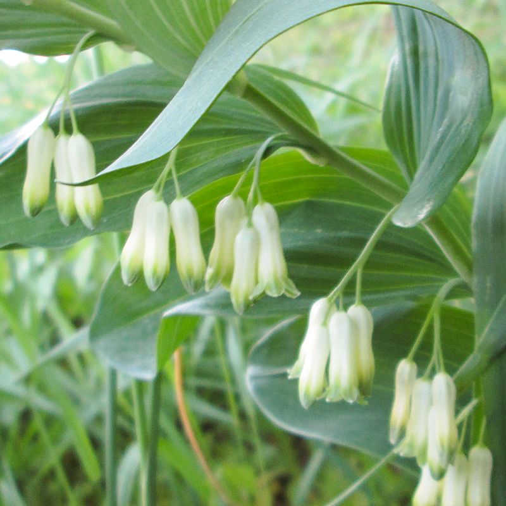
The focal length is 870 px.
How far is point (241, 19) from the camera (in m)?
0.14
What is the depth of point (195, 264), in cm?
15.7
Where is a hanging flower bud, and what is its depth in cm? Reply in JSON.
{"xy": [442, 424], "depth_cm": 15.7}
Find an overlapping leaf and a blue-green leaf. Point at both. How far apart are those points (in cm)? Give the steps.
Overlapping leaf: pixel (308, 265), depth ≈ 19.5 cm
Blue-green leaf: pixel (434, 109), depth ≈ 17.0 cm
Offset across the image ≈ 3.9 cm
Depth offset = 19.5 − 17.0 = 2.5 cm
Straight-line distance = √(offset across the image² + depth offset²) = √(3.9² + 2.5²) = 4.6 cm
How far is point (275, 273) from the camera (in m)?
0.16
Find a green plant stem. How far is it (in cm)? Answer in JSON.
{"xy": [360, 178], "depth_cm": 17.3}
